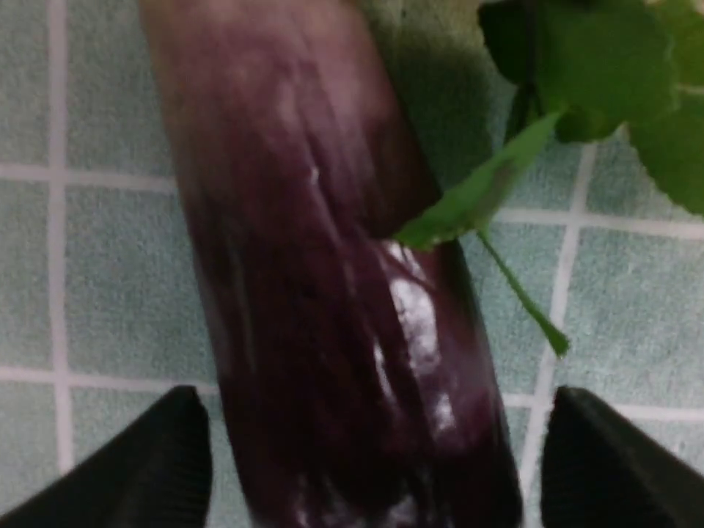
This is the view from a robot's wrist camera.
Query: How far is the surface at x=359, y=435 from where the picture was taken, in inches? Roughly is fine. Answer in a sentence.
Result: The camera is separated from the surface at x=359, y=435 by 4 in.
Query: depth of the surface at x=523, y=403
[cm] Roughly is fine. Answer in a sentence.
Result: The camera sees the surface at x=523, y=403 at a depth of 14 cm.
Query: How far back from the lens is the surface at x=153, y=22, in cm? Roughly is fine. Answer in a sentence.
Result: The depth of the surface at x=153, y=22 is 9 cm.
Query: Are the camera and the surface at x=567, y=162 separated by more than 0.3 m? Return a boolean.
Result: False
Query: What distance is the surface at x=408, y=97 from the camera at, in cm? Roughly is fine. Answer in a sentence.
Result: In camera coordinates, the surface at x=408, y=97 has a depth of 12 cm.
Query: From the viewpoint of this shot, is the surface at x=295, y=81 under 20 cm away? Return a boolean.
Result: True
